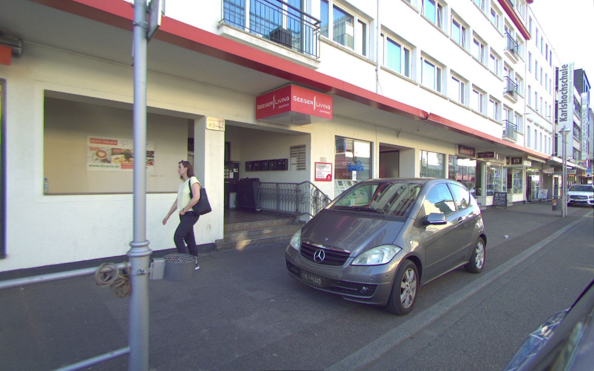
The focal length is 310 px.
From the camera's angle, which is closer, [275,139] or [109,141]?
[109,141]

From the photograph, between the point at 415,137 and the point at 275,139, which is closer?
the point at 275,139

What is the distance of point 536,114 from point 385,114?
1020 inches

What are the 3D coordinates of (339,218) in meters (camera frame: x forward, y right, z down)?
(4.17, 0.63, 0.47)

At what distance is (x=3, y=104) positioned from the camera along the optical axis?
4.30 m

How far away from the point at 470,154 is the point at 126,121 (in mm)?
15867

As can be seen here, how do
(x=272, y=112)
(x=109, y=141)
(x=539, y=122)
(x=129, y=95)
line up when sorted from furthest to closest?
(x=539, y=122) > (x=109, y=141) > (x=272, y=112) > (x=129, y=95)

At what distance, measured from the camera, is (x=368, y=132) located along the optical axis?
10046mm

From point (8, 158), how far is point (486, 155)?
19.1 meters

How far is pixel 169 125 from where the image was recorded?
7.75 meters

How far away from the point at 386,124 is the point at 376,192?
215 inches

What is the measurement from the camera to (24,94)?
4370mm

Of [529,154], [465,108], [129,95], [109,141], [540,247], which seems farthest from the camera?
[529,154]

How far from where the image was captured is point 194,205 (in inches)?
191

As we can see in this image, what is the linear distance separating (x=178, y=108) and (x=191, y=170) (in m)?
1.55

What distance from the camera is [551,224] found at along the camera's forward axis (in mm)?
11439

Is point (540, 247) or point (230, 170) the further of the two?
point (230, 170)

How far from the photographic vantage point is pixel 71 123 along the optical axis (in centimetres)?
639

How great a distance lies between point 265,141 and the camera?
9824mm

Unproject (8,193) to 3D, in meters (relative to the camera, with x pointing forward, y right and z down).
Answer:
(4.24, -3.92, 0.15)

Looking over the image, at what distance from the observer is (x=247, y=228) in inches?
289

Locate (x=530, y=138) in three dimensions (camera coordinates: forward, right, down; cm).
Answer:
(2529, 1954, -348)

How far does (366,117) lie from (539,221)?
900cm
